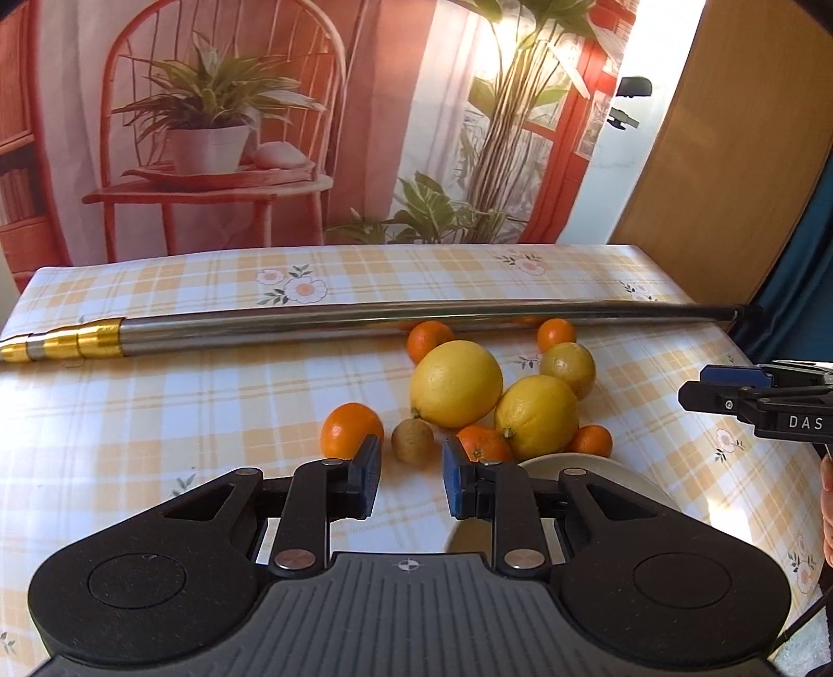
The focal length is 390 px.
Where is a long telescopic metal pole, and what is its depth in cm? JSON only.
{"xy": [117, 337], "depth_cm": 22.6}
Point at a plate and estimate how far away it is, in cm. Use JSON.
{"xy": [472, 534], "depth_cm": 19.1}
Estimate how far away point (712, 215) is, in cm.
50.1
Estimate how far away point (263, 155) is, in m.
0.55
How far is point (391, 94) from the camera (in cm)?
52.5
